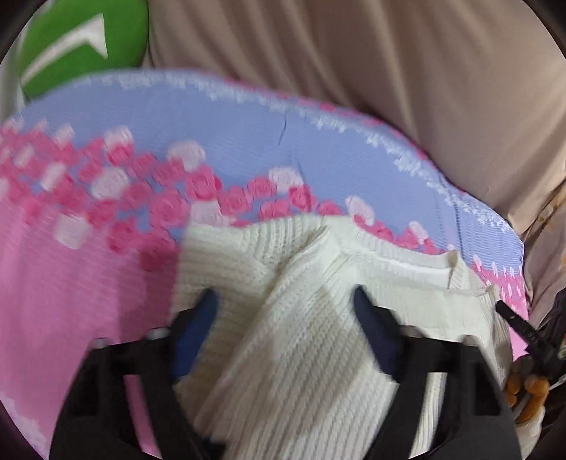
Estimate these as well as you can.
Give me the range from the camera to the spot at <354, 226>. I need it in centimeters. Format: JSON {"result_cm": 21.0}
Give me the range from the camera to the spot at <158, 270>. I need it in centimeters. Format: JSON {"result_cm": 14.0}
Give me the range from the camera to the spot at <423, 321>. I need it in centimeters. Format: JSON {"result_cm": 17.6}
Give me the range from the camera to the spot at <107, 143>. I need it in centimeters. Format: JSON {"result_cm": 17.0}
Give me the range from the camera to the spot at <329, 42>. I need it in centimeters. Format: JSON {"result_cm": 27.0}
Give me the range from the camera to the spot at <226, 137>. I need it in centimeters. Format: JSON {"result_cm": 22.0}
